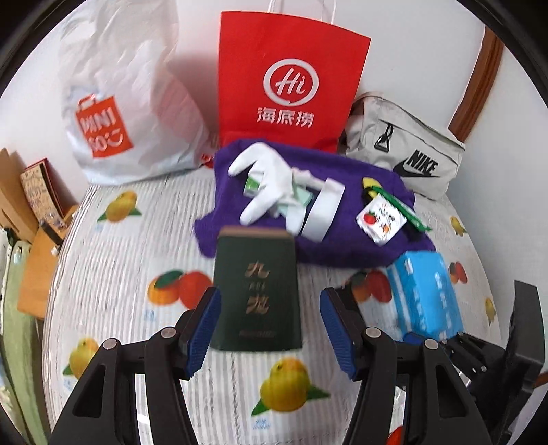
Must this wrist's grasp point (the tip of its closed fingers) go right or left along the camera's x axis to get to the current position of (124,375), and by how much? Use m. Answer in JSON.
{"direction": "left", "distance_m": 0.057}

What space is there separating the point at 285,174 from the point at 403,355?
252mm

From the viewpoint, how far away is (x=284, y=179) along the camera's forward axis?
0.27 m

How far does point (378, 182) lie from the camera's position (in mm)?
376

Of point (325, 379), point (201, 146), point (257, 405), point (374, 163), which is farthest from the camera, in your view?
point (374, 163)

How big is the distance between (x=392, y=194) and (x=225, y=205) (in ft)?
1.06

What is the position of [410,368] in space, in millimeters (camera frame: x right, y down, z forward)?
(58, 55, 61)

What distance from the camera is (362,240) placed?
11.85 inches

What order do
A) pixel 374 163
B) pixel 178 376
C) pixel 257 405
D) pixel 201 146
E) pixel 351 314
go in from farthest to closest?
pixel 374 163
pixel 201 146
pixel 257 405
pixel 351 314
pixel 178 376

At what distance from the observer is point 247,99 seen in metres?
0.28

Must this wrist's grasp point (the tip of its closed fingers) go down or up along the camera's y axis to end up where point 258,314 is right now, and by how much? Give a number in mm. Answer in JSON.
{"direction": "down", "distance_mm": 29}

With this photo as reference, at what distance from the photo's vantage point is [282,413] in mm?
164

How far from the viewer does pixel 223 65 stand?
22.9 centimetres

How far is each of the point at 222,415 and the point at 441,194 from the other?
628mm

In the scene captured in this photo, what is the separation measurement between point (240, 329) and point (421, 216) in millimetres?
429

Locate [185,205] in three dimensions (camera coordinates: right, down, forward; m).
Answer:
(-0.128, -0.049, 0.295)

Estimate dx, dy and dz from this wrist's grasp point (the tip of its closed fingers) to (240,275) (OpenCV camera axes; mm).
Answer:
(-26, -2, 53)

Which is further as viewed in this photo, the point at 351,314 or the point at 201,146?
the point at 201,146

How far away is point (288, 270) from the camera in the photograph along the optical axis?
0.20m

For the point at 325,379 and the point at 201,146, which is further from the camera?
the point at 201,146

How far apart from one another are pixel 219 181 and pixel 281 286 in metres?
0.19

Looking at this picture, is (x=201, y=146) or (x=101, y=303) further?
(x=201, y=146)

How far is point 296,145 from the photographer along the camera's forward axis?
0.36 meters

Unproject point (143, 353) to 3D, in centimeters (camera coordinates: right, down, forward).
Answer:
(-5.3, 4.8, 6.6)

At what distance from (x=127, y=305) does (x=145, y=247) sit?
83 mm

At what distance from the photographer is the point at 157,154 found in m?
0.26

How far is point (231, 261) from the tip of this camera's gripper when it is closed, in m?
0.07
